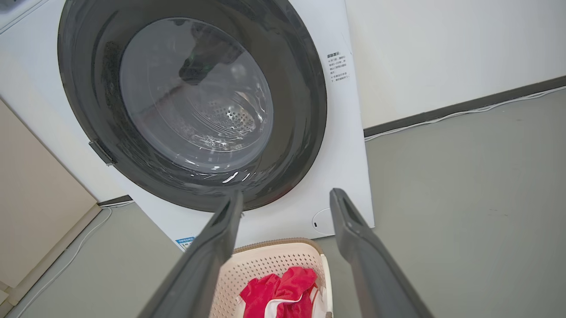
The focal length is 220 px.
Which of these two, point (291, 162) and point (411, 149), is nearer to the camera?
point (291, 162)

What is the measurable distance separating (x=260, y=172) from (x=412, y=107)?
757 mm

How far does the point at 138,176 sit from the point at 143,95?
0.18m

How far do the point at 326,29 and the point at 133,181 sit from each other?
1.672ft

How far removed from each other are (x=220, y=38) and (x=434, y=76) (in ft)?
2.71

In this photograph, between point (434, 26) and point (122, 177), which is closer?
point (122, 177)

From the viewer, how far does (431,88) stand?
83.5 centimetres

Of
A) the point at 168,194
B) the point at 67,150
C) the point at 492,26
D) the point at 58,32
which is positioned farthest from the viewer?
the point at 67,150

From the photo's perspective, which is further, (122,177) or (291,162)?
(122,177)

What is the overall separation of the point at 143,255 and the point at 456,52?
1432 millimetres

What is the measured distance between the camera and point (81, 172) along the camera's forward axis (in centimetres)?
110.0

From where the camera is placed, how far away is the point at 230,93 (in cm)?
43.4

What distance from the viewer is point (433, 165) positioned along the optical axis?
0.72m

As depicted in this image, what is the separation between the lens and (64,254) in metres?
1.09

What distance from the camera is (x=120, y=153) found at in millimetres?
458

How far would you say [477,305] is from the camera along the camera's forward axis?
1.294ft

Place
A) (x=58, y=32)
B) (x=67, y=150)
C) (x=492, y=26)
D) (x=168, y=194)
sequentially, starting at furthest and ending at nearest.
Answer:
(x=67, y=150) > (x=492, y=26) > (x=168, y=194) > (x=58, y=32)

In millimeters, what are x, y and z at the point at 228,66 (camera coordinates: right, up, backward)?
(-99, 171, -396)

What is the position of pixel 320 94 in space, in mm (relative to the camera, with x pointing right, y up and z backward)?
(62, 108, -358)

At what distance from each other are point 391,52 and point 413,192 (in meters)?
0.50

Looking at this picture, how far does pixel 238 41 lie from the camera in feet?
1.10

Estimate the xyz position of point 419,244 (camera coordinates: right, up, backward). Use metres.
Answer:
(0.338, -0.211, -0.530)

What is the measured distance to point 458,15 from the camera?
2.265 ft
